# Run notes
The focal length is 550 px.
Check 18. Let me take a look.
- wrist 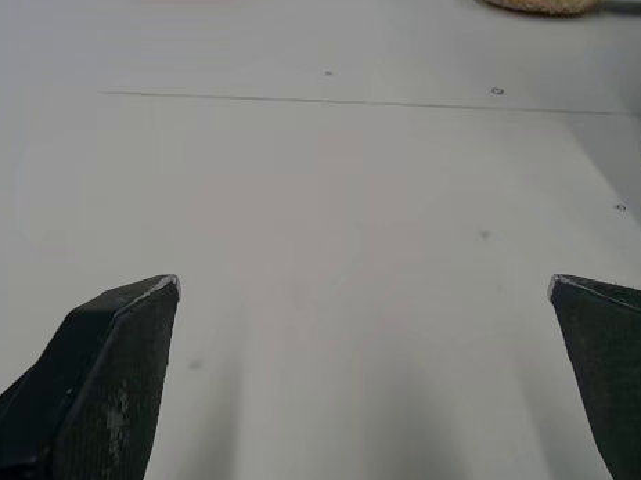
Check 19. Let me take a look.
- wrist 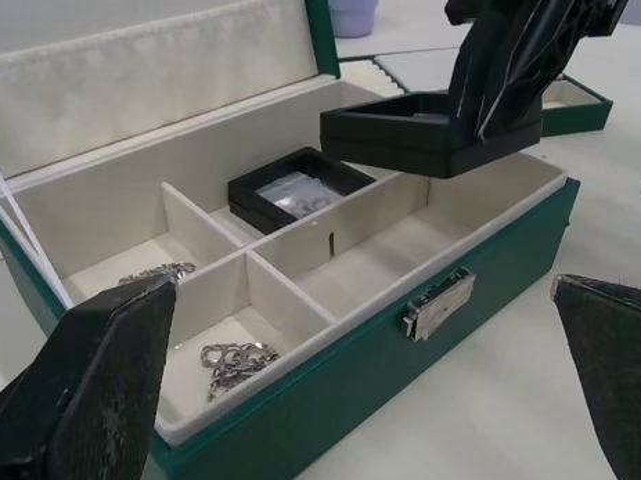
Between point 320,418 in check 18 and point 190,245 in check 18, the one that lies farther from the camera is point 190,245 in check 18.
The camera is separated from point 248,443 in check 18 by 124 millimeters.
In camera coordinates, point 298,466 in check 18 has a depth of 120 millimeters.
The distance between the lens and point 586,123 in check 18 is 255 millimeters.
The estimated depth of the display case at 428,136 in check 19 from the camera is 197 millimeters.
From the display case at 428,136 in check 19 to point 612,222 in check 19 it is 197 millimeters.
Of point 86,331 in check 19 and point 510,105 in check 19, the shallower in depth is point 86,331 in check 19.
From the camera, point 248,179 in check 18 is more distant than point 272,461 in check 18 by 84 millimeters.
